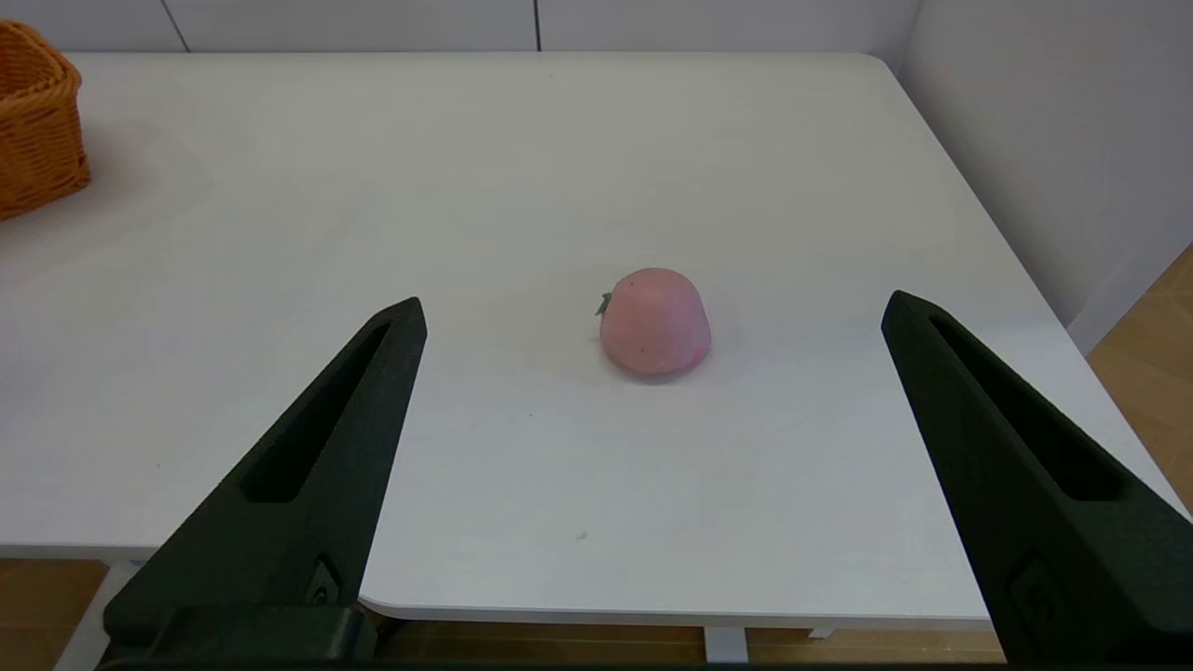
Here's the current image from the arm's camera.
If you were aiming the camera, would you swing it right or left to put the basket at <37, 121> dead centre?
left

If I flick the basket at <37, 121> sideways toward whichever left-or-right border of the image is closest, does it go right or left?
left

